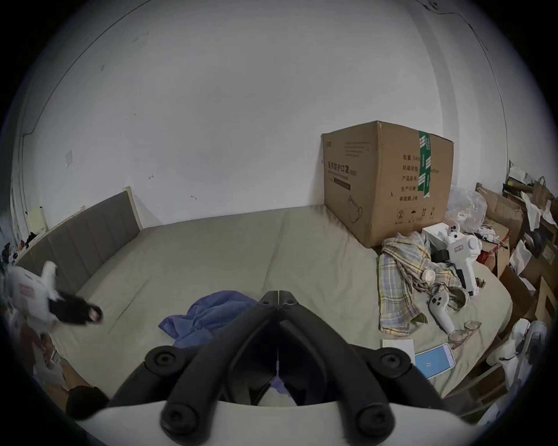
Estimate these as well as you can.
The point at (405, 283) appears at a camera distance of three hundred seventy-nine millimetres.
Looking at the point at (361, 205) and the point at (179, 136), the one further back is the point at (179, 136).
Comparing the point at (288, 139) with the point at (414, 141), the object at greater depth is the point at (288, 139).
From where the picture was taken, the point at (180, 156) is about nine hundred forty-six millimetres away.
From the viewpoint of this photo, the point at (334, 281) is four hundred seventy-eight millimetres away.
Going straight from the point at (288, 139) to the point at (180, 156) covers seven hundred forty-one millimetres.
